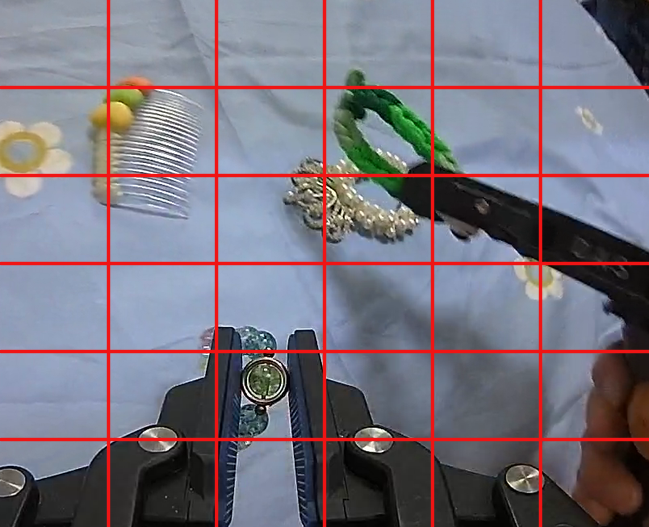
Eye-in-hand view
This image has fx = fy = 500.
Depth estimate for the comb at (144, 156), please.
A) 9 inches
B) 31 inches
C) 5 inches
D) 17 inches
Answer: A)
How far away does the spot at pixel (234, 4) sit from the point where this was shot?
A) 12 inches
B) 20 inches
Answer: A)
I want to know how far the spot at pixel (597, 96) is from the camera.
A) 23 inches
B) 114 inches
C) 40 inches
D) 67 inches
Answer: A)
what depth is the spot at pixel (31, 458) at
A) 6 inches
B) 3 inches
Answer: A)
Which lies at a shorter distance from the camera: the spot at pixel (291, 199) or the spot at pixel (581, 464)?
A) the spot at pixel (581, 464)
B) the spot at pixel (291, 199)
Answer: A)
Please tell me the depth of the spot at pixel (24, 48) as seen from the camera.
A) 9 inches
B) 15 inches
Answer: A)
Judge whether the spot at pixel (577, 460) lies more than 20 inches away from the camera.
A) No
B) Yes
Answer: A)
